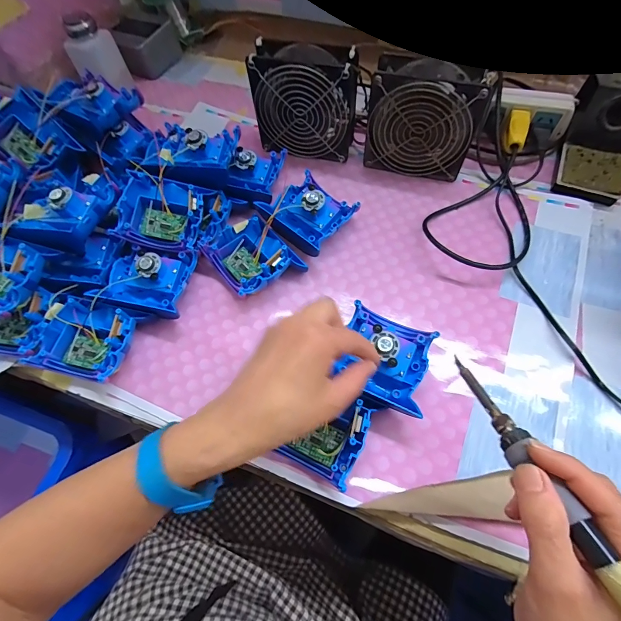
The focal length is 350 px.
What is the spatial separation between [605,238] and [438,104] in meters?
0.24

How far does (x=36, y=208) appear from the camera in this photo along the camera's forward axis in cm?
37.0

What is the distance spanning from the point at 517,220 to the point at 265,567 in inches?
19.93

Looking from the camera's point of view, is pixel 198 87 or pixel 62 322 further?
pixel 198 87

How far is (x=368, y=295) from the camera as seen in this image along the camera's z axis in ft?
1.23

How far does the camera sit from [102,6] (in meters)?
0.54

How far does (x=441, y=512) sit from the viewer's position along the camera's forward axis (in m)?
0.28

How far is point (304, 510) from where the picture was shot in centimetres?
45.9

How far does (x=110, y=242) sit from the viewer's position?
383mm

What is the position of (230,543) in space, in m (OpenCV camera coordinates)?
(-0.097, 0.281, 0.421)

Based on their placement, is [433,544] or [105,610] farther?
[105,610]

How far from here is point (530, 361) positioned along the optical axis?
0.34 metres

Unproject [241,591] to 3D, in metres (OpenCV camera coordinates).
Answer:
(-0.079, 0.320, 0.398)

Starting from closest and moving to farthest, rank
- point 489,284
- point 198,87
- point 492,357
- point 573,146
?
point 492,357 < point 489,284 < point 573,146 < point 198,87

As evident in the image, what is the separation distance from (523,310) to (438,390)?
5.06 inches

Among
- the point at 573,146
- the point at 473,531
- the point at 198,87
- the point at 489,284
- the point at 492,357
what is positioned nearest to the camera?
the point at 473,531

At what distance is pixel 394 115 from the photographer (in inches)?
15.25

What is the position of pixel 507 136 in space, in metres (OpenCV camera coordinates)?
(0.240, -0.212, 0.425)

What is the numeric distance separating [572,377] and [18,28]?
76.3 cm

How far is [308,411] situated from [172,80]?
1.916ft

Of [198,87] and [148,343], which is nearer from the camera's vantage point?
[148,343]

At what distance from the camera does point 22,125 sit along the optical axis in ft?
1.37

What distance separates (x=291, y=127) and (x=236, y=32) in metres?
0.31
